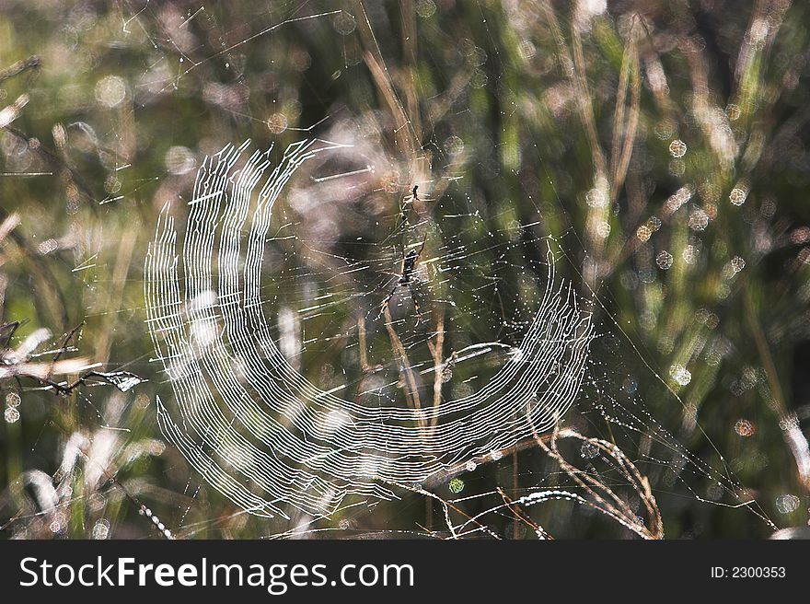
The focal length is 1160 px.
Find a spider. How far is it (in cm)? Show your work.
Location: (407, 277)
Endpoints: (380, 316), (415, 187)
Apparent size = √((415 - 380)² + (316 - 187)²) = 134 px
Physical size ≈ 6.5 cm
Depth = focal length · physical size / apparent size = 1160 · 6.5 / 134 = 56.3 cm
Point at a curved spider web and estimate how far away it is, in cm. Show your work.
Location: (278, 401)
Endpoints: (145, 298), (539, 431)
Apparent size = √((539 - 145)² + (431 - 298)²) = 416 px
Physical size ≈ 20.0 cm
Depth = focal length · physical size / apparent size = 1160 · 20.0 / 416 = 55.8 cm
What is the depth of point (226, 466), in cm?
55.7
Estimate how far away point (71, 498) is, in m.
0.543
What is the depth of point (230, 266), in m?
0.563
